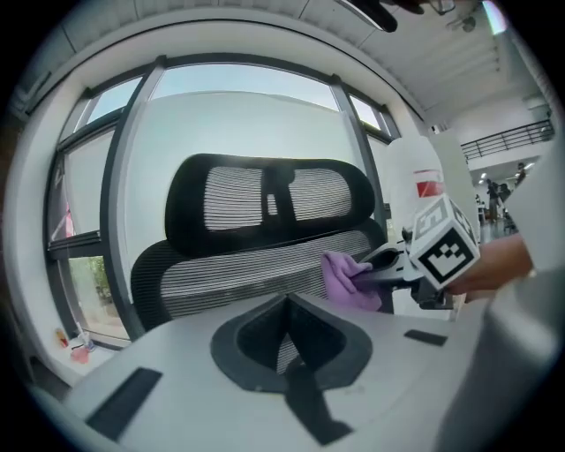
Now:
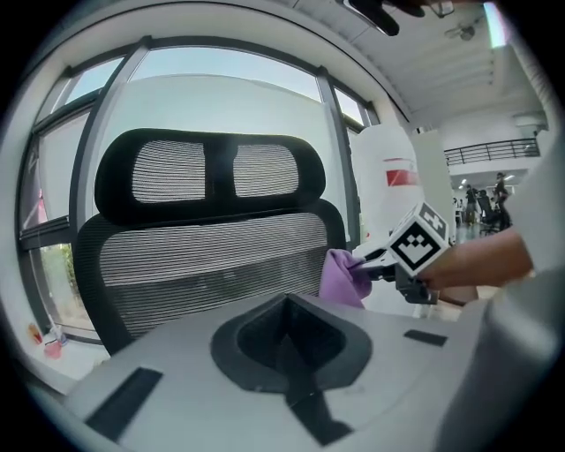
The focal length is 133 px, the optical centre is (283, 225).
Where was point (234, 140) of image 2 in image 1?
[288, 165]
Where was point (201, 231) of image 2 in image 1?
[267, 256]
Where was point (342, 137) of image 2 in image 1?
[364, 145]
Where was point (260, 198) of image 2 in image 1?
[318, 221]
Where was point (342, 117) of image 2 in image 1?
[361, 125]
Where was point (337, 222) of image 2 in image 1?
[381, 240]
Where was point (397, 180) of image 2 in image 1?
[427, 191]
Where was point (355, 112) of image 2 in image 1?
[371, 117]
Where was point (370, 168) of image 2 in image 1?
[401, 180]
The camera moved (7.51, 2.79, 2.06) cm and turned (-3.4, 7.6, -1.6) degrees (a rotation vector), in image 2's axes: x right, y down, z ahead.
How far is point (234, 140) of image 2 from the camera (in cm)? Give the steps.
Match in image 1: (288, 165)
Lens distortion: too large to triangulate
Estimated depth ≈ 22.4 cm
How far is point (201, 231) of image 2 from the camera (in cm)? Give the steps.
Match in image 1: (267, 256)
Lens distortion: too large to triangulate
Estimated depth ≈ 19.7 cm
